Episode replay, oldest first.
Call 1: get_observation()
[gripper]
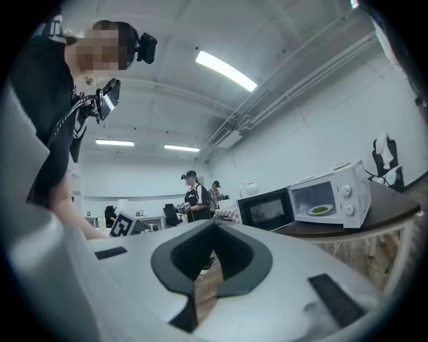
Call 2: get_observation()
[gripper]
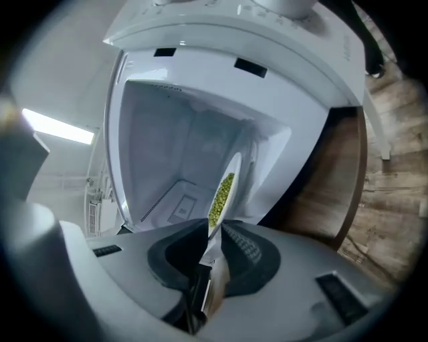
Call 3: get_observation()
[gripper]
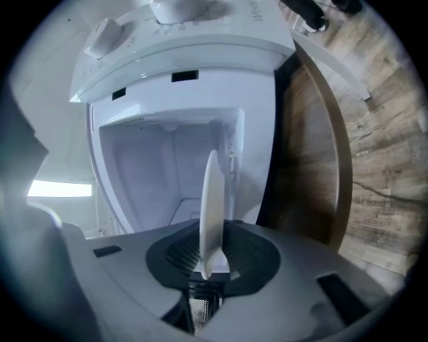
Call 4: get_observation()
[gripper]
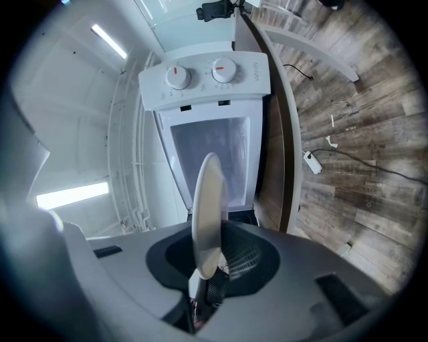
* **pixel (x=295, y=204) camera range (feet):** 0.6
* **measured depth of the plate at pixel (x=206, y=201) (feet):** 0.3
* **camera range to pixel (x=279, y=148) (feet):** 0.6
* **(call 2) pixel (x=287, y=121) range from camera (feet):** 0.2
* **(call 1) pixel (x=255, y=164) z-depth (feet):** 9.9
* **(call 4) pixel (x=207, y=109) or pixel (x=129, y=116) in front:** pixel (x=207, y=109)
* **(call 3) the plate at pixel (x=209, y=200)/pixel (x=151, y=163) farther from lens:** pixel (x=151, y=163)
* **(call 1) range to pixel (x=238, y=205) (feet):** 1.9
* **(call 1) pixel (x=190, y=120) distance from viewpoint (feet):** 9.4
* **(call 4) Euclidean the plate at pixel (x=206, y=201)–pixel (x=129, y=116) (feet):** 10.2
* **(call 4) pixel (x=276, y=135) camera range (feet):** 0.6
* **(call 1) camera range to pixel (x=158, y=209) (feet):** 11.2
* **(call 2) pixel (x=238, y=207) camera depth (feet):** 0.4
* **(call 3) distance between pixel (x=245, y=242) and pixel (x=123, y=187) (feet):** 0.6
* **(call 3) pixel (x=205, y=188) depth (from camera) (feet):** 0.3
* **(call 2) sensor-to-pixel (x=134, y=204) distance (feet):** 0.6
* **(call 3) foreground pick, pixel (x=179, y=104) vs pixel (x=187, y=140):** pixel (x=179, y=104)
